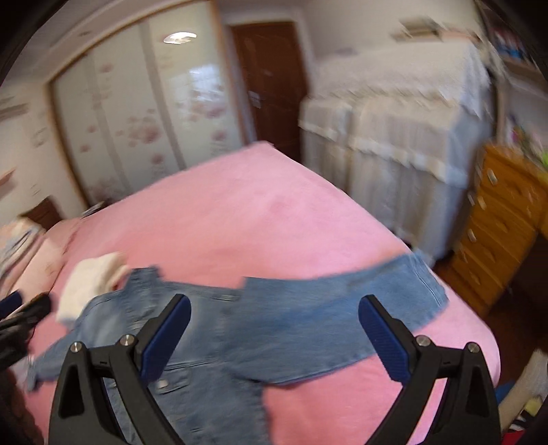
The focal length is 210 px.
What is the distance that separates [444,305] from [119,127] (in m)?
2.616

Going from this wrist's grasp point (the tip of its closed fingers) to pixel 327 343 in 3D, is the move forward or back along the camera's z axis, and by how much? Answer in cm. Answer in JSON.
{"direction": "forward", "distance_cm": 18.2}

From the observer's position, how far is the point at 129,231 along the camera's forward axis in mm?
842

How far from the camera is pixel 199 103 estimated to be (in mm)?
1673

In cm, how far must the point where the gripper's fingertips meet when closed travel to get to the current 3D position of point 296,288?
27.6

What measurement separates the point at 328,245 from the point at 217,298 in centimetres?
28.1

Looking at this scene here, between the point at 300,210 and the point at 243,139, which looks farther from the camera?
the point at 243,139

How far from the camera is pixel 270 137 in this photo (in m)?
2.670

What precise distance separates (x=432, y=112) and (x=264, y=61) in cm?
239.6

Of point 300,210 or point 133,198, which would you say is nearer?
point 300,210

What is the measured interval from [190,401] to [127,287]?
0.384 m

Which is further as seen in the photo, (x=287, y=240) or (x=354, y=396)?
(x=287, y=240)

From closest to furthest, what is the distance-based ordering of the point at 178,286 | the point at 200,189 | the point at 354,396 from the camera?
the point at 354,396, the point at 178,286, the point at 200,189

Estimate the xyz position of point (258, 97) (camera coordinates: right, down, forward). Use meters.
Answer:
(-0.217, -1.814, 2.314)

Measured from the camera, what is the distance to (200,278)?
499mm

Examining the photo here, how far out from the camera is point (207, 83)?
62.09 inches

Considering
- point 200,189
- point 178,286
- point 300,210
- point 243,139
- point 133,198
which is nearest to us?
point 178,286

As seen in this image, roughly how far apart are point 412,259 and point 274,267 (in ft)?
0.990

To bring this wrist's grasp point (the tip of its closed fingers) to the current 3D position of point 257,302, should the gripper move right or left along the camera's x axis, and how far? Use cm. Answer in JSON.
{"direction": "left", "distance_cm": 3.2}

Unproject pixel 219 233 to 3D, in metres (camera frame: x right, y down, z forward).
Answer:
(-0.171, -0.010, 0.637)

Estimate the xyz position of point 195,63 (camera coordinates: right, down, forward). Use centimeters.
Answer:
(-76.9, -168.7, 142.2)

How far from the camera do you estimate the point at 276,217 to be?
24.82 inches

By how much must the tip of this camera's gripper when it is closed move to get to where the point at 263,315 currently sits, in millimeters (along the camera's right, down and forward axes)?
(-21, 100, 220)

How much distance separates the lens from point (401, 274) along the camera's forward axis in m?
0.355

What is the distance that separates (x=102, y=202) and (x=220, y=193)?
1857mm

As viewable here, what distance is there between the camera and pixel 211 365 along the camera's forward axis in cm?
30.5

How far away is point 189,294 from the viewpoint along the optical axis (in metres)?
0.457
